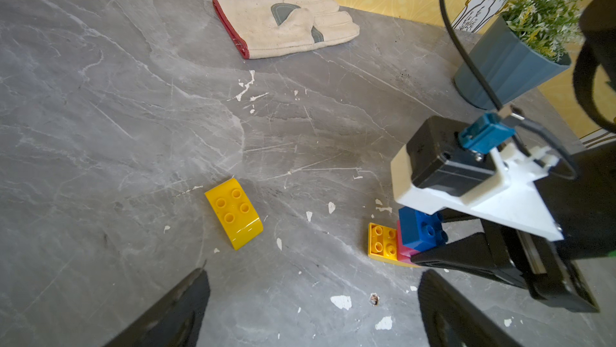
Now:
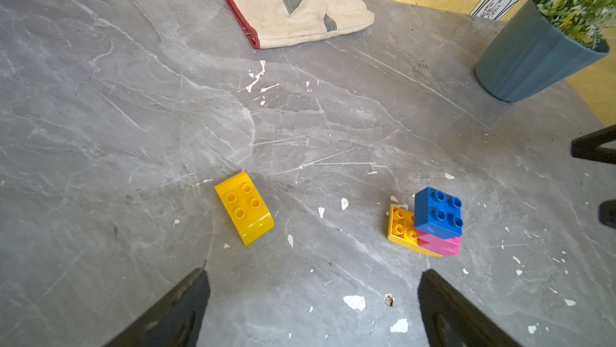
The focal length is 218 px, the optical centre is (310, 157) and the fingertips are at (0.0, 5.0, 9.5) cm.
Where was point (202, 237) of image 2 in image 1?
[192, 242]
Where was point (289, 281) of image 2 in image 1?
[278, 283]
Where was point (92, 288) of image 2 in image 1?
[81, 295]
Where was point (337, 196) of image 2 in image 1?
[324, 201]
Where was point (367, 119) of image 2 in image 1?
[353, 127]
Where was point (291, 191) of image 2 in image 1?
[280, 196]
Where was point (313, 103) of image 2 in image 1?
[301, 112]
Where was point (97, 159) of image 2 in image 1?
[87, 168]
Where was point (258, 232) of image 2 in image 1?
[248, 236]
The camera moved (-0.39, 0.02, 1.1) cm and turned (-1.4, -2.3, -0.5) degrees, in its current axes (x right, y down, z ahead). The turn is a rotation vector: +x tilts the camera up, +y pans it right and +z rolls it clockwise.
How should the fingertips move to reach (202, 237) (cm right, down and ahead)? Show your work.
Same point in image 1: (192, 242)
Lens distortion: small
With the camera's turn undone = (192, 242) rotated by (1.4, 2.3, 0.5) degrees = (203, 233)
Disparity in y = 233 - 237 = -4 px, too small to triangulate
Depth by eye: about 20.1 cm
Right of the camera: about -10.0 cm
Down from the camera: about 6.9 cm
From the fingertips = (right, down, depth) - fingertips = (-10.0, 6.9, 20.1) - (0.0, 5.0, 9.5) = (-10.0, 1.9, 10.6) cm
Between the fingers? no
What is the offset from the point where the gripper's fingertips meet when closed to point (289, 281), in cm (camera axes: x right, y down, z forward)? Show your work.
Same point in image 1: (278, 283)
Lens distortion: small
With the camera's turn undone = (278, 283) rotated by (1.4, 2.3, 0.5) degrees = (286, 275)
Disparity in y = 275 - 281 = -6 px, too small to triangulate
Depth by eye: about 20.2 cm
Right of the camera: about -2.0 cm
Down from the camera: about 10.8 cm
From the fingertips = (right, down, depth) - fingertips = (-2.0, 10.8, 20.2) - (0.0, 5.0, 9.5) = (-2.0, 5.8, 10.7) cm
Between the fingers? no
